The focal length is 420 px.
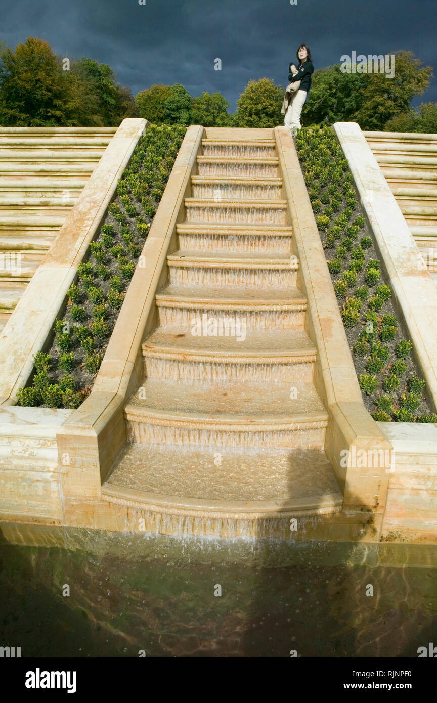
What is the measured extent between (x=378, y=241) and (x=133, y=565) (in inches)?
252

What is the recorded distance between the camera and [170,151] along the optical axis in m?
10.3

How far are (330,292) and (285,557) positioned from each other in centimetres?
382

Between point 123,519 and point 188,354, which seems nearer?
point 123,519

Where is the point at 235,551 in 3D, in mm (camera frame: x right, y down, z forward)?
(176, 2020, 4281)

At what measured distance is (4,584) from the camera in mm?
3898

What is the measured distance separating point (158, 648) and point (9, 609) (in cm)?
136

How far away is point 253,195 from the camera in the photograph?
360 inches

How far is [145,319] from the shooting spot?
6.20 meters

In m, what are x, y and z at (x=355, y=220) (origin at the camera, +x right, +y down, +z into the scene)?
(2.63, -2.50, 8.11)

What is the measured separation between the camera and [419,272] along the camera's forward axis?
6.84 m

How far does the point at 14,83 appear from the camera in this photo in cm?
2436

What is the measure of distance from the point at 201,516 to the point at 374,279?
4.75 metres

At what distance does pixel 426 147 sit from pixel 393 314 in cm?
765

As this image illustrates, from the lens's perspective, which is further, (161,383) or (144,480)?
(161,383)

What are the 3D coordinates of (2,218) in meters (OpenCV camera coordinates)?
(-4.83, -2.98, 9.47)

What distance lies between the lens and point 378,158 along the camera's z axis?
11180 millimetres

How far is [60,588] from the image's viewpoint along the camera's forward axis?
3.87 meters

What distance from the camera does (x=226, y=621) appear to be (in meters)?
3.60

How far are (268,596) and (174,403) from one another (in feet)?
8.14
